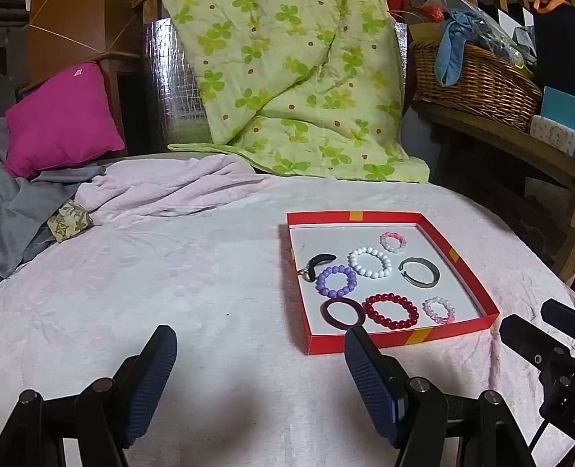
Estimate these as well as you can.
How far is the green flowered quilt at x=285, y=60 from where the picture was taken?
roughly 809 millimeters

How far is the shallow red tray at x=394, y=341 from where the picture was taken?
roughly 265 millimeters

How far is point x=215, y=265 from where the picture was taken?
roughly 395 millimeters

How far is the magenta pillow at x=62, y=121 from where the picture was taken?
roughly 546 millimeters

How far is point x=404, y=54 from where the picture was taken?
roughly 837 millimeters

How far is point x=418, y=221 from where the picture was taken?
roughly 498 millimeters

